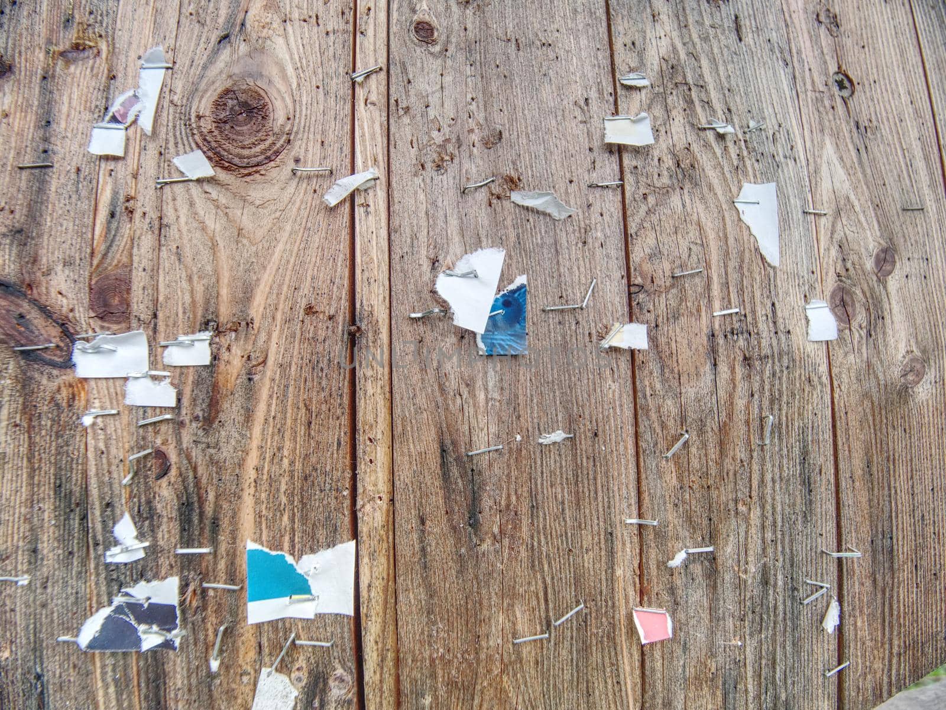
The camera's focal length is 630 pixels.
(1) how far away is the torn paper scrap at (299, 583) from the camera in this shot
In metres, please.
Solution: Approximately 0.210 meters.
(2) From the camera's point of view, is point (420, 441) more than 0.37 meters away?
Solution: No.
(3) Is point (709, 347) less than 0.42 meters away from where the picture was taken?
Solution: Yes.
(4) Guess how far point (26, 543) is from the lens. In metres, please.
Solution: Approximately 0.206 meters.
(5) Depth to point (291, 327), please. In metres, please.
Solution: Approximately 0.215 meters.
